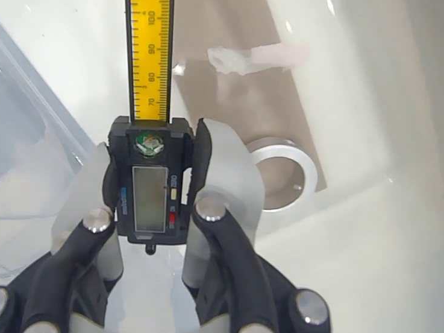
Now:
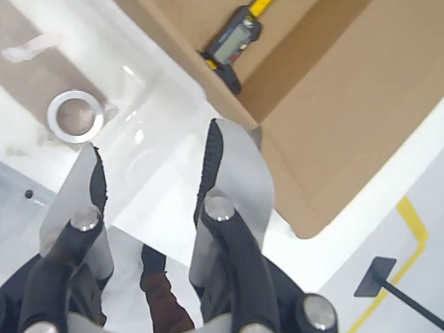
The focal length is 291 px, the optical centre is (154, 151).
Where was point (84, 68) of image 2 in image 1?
[314, 113]
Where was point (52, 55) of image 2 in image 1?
[277, 79]
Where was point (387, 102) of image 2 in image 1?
out of view
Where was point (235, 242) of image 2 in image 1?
on the gripper
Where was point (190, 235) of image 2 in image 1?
out of view
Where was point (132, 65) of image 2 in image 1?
[385, 128]
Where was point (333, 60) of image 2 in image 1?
out of view
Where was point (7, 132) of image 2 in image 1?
hidden
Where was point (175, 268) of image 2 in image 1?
hidden
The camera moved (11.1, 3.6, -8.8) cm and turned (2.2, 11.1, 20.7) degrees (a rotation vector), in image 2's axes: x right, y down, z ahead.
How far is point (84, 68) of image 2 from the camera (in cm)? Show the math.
Match in image 1: (314, 113)
Lens distortion: small
Corrected for the turn = (314, 113) rotated by (-2.2, -11.1, -20.7) degrees = (228, 86)
Parallax in x = 228 - 84 = 144 px
Pixels from centre = 228 - 154 = 74 px
Depth = (focal length × move right - pixels from centre × move ahead) / parallax = (291 × 11.1 - 74 × (-8.8)) / 144 = (3230.1 - (-651.2)) / 144 = 3881.3 / 144 = 27.0 cm
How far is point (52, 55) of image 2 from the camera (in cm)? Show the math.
Match in image 1: (277, 79)
Lens distortion: small
Corrected for the turn = (277, 79) rotated by (-2.2, -11.1, -20.7) degrees = (186, 67)
Parallax in x = 186 - 52 = 134 px
Pixels from centre = 186 - 154 = 32 px
Depth = (focal length × move right - pixels from centre × move ahead) / parallax = (291 × 11.1 - 32 × (-8.8)) / 134 = (3230.1 - (-281.6)) / 134 = 3511.7 / 134 = 26.2 cm
